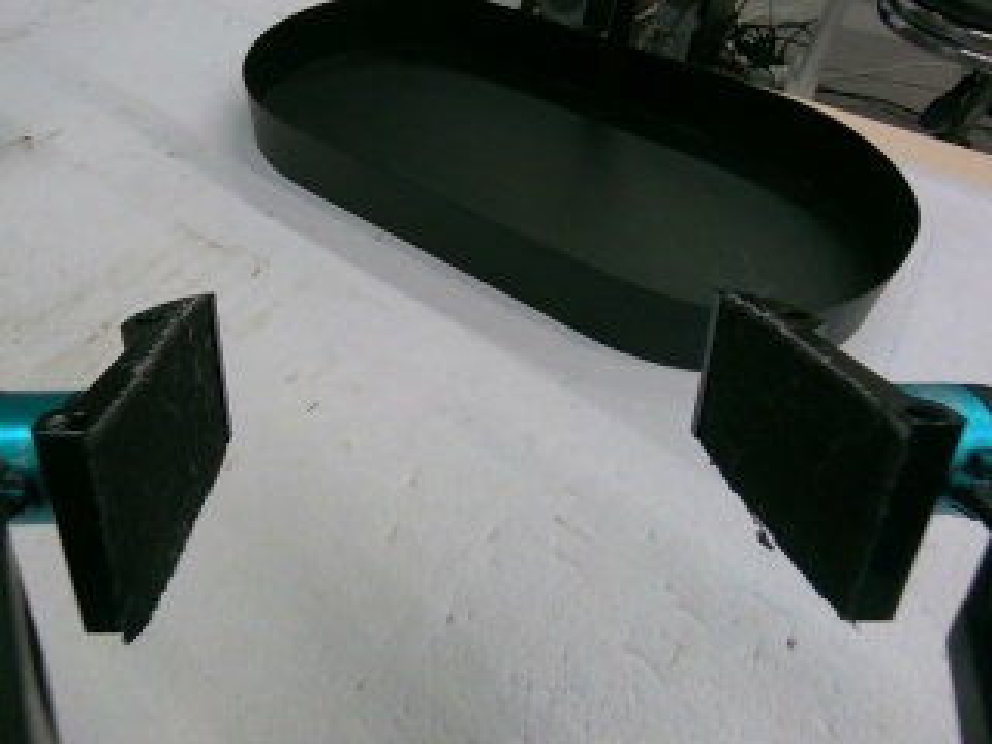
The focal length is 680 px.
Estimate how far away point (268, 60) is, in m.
0.335
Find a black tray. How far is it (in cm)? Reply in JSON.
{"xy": [624, 184], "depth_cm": 30.2}
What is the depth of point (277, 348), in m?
0.235
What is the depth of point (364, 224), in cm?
28.0
